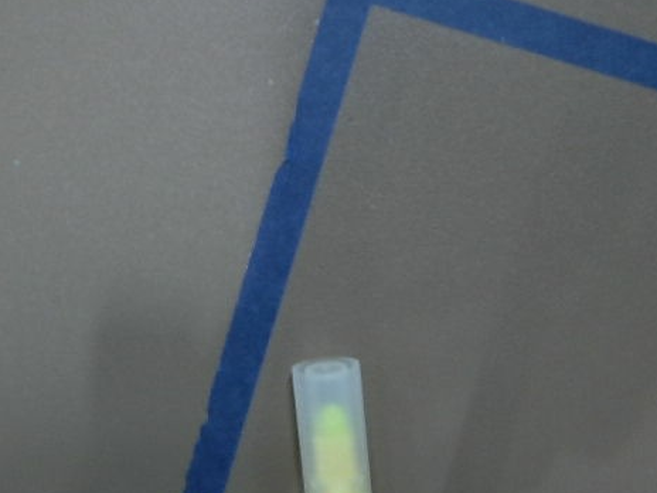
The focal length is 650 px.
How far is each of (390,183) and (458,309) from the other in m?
0.04

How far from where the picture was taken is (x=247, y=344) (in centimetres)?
15.7

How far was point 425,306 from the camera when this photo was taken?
15.9 centimetres

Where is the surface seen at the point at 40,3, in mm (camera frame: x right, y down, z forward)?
(-66, -56, 146)

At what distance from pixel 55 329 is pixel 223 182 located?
0.05 m

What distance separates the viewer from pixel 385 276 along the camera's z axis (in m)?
0.16

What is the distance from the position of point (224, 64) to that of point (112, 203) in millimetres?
42

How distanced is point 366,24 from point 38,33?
0.07 metres

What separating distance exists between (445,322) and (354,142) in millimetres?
48

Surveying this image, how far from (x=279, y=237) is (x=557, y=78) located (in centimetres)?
7.5

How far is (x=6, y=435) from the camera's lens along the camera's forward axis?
6.12 inches

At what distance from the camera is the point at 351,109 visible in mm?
153

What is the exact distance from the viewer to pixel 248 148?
152 mm

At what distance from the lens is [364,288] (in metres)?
0.16

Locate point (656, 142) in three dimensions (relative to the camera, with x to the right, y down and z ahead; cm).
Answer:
(7.7, -2.5, 15.8)

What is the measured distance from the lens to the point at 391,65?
152 mm

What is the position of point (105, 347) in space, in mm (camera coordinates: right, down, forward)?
(-54, 24, 155)

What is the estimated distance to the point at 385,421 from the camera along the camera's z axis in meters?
0.16
